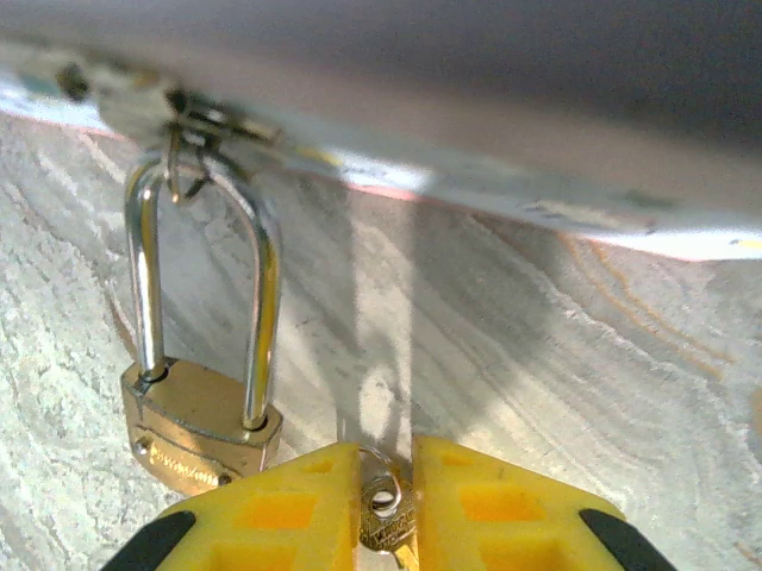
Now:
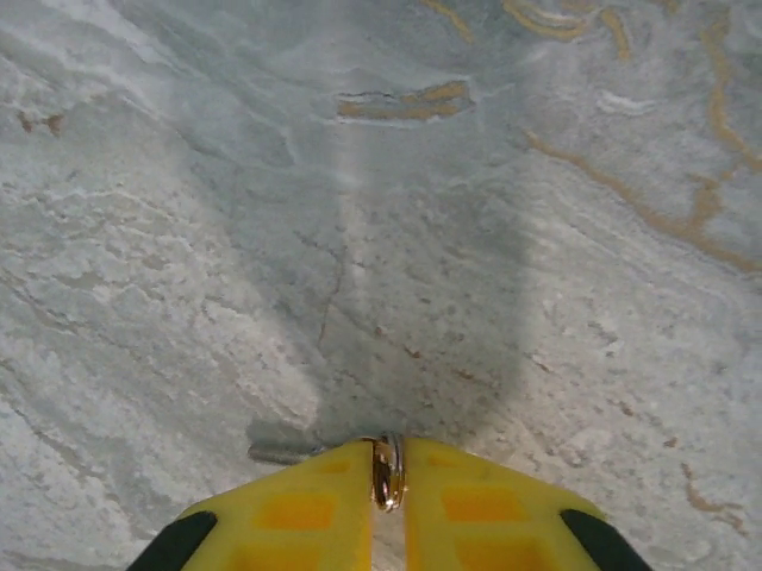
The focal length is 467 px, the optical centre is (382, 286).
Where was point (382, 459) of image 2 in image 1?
moved
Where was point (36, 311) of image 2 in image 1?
out of view
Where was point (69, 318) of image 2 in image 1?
out of view
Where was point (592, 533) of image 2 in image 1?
on the gripper
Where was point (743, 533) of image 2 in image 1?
out of view
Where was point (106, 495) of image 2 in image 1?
out of view
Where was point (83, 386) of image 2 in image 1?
out of view
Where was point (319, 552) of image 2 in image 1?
on the gripper
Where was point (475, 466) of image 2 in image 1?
on the gripper
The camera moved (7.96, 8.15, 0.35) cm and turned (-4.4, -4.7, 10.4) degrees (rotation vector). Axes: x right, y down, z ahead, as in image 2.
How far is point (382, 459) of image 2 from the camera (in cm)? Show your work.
Match in image 1: it moved, so can't triangulate
Estimated depth ≈ 9.1 cm
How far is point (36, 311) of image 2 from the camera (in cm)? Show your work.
Match in image 1: out of view, so can't triangulate
Estimated depth ≈ 11.1 cm
